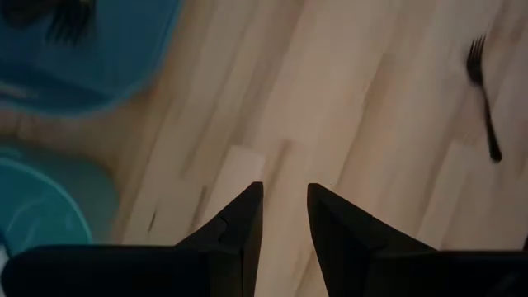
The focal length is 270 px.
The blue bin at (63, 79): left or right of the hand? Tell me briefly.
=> Left, no doubt.
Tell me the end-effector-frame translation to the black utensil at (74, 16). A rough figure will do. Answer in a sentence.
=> Move 182 mm left, 87 mm up and 166 mm forward.
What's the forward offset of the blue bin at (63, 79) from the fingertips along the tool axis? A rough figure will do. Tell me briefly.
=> 147 mm more.
